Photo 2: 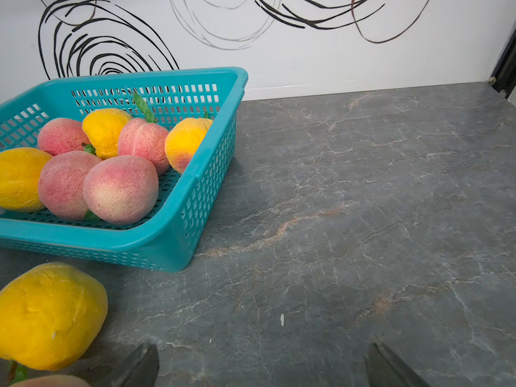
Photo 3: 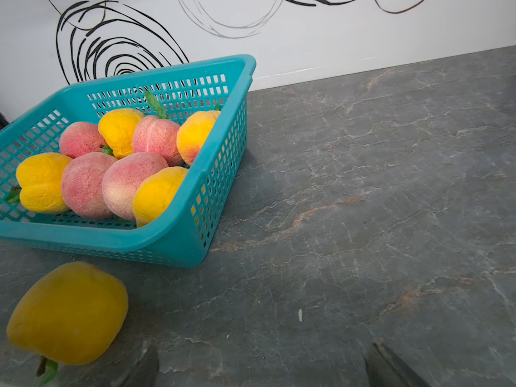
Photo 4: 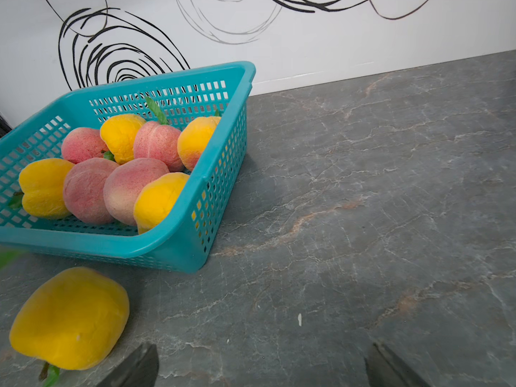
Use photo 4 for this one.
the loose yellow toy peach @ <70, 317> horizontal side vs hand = left
